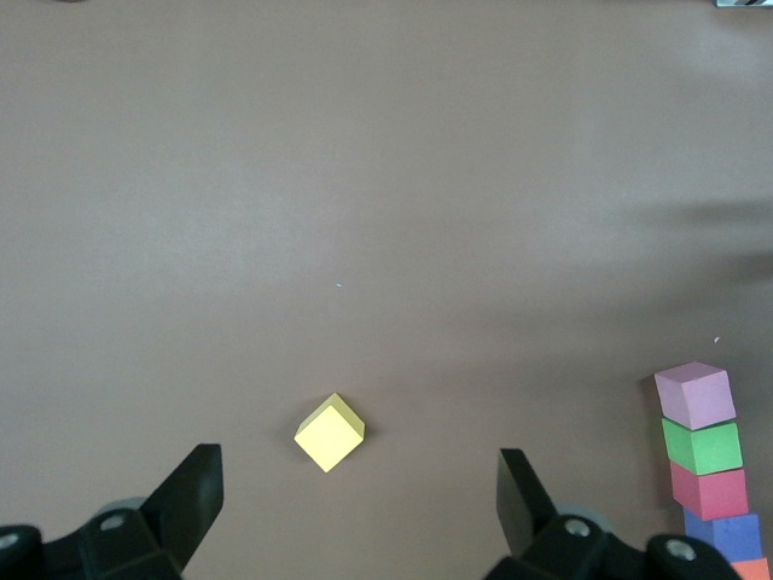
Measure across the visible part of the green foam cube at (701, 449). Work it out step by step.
Physical span ≈ 5.8 cm
Edges: (700, 474), (703, 429)
Apparent span = √((703 - 700)² + (474 - 429)²) = 45 px
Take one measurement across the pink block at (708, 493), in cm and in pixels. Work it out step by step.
Physical span ≈ 6.0 cm
Edges: (706, 520), (710, 474)
Apparent span = √((710 - 706)² + (520 - 474)²) = 46 px
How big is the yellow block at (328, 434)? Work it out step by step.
Physical span ≈ 7.7 cm
Edges: (308, 454), (353, 412)
Apparent span = √((353 - 308)² + (454 - 412)²) = 62 px
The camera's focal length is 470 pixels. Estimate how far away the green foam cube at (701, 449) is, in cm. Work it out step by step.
Depth = focal length × physical span / apparent span = 470 × 5.8 / 45 = 60.6 cm
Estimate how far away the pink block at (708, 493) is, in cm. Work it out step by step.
Depth = focal length × physical span / apparent span = 470 × 6.0 / 46 = 61.3 cm
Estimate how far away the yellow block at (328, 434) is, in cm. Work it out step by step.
Depth = focal length × physical span / apparent span = 470 × 7.7 / 62 = 58.4 cm
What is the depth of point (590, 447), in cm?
64.9
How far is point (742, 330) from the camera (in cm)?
64.4
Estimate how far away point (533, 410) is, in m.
0.644
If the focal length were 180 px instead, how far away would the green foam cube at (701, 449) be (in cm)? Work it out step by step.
Depth = focal length × physical span / apparent span = 180 × 5.8 / 45 = 23.2 cm
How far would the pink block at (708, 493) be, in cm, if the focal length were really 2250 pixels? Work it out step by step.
Depth = focal length × physical span / apparent span = 2250 × 6.0 / 46 = 293.5 cm
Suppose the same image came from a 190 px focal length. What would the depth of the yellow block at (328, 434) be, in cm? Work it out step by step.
Depth = focal length × physical span / apparent span = 190 × 7.7 / 62 = 23.6 cm
